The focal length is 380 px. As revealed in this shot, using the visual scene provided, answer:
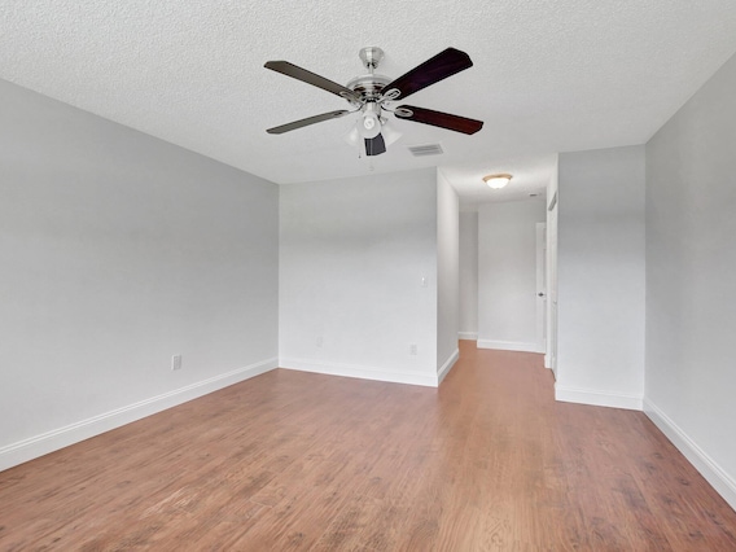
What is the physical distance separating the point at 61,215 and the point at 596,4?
136 inches

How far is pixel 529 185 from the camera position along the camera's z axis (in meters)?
5.02

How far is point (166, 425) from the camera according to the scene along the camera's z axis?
3118 millimetres

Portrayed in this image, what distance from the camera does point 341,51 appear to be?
2028mm

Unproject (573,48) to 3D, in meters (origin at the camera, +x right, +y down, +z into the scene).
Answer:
(1.08, -1.20, 2.01)

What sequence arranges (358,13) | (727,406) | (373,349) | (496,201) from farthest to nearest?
(496,201) > (373,349) > (727,406) > (358,13)

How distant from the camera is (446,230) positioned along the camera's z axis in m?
4.76

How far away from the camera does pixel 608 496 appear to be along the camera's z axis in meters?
2.15

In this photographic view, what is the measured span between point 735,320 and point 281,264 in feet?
14.2

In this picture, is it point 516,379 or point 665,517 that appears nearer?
point 665,517

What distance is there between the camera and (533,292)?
6239 millimetres

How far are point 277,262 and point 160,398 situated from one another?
7.16 feet

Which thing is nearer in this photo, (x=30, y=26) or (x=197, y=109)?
(x=30, y=26)

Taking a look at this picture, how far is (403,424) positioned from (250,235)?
2.79 metres

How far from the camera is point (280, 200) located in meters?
5.05

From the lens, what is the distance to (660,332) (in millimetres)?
3102

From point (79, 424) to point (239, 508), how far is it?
1.64m

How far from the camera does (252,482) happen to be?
7.51 feet

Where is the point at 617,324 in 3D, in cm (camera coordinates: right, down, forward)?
(232, 45, 354)

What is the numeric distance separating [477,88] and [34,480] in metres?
3.67

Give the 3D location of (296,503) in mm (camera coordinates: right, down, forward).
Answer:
(-397, 1253, 2085)

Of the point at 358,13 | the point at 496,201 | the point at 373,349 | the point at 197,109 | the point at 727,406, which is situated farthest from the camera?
the point at 496,201
